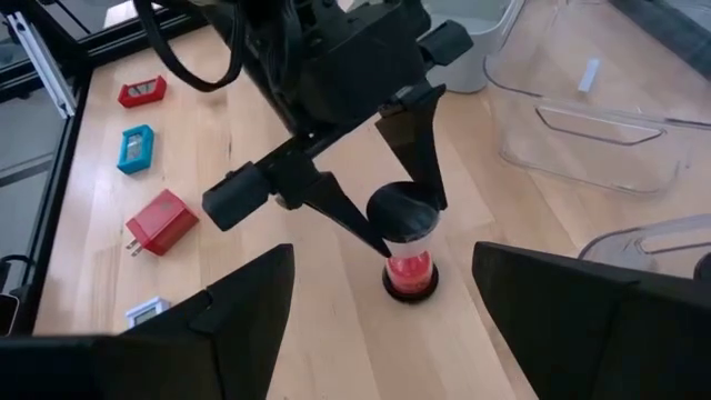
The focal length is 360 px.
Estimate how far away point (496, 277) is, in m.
0.096
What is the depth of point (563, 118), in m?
0.251
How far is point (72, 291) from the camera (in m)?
0.381
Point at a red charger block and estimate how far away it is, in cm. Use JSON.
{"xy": [163, 221], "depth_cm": 36.8}
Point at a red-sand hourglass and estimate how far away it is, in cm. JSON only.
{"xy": [403, 212], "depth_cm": 22.6}
